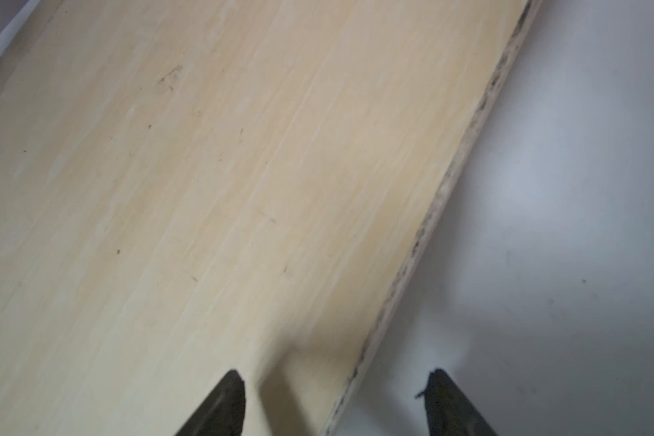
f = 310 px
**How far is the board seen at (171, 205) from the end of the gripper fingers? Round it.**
10 cm

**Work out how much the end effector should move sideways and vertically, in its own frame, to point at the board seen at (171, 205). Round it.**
7 cm left; 3 cm up

